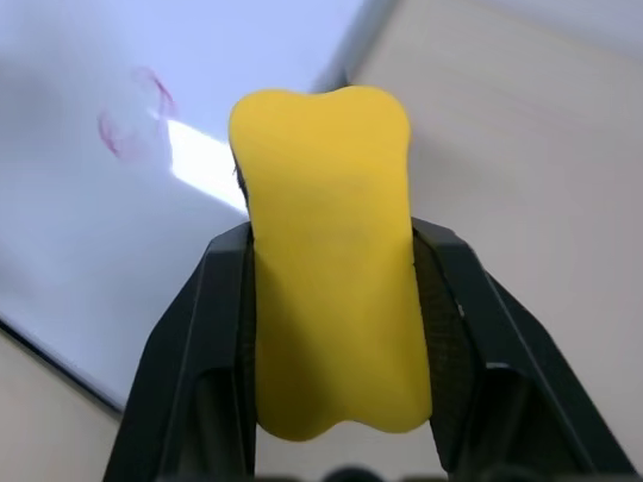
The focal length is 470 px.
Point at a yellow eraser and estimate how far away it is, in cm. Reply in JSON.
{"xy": [329, 269], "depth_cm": 8.6}
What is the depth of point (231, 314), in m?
0.067
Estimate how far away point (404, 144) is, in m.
0.096
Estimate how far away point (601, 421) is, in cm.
5.8
